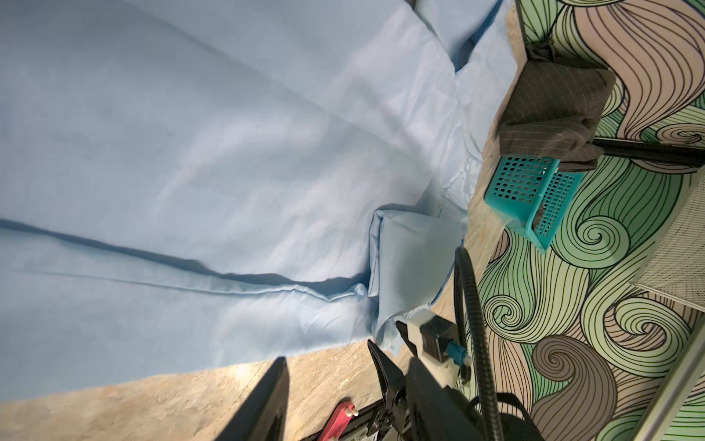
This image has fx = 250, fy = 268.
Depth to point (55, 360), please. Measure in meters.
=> 0.158 meters.
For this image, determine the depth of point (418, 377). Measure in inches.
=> 3.2 inches.
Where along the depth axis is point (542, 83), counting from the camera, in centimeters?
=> 44.5 centimeters.
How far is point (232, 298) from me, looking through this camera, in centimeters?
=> 22.0 centimeters.
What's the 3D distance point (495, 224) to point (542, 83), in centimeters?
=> 33.6 centimeters.
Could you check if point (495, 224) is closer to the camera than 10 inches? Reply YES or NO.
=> NO.
